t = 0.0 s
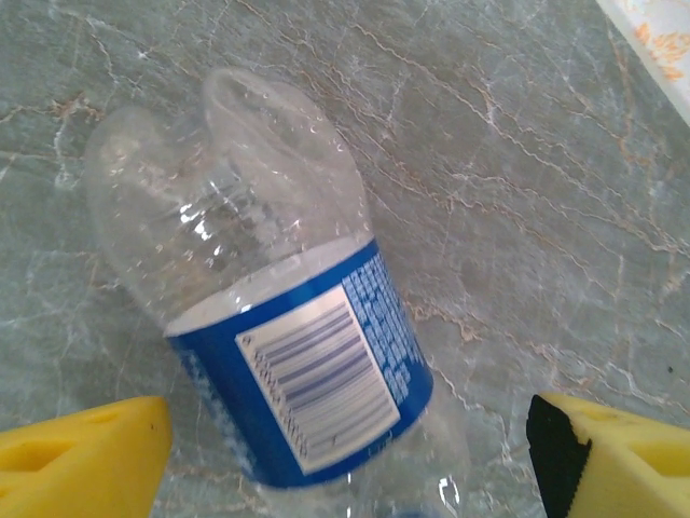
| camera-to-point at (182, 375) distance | 12.9 centimetres |
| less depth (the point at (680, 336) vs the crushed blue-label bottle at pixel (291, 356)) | the crushed blue-label bottle at pixel (291, 356) |
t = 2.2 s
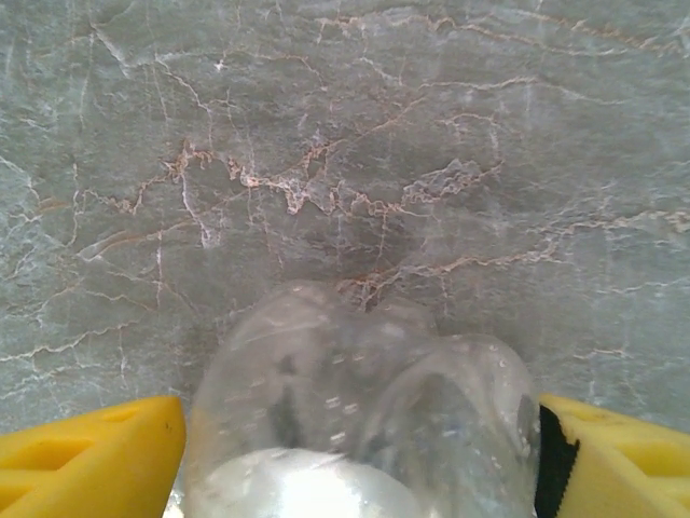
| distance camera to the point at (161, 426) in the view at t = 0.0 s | 9.2 centimetres |
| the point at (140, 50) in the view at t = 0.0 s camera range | 13.2 centimetres |
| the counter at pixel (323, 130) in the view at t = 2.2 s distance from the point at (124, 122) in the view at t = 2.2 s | 5.4 centimetres |
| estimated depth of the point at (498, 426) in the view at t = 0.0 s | 17.1 centimetres |
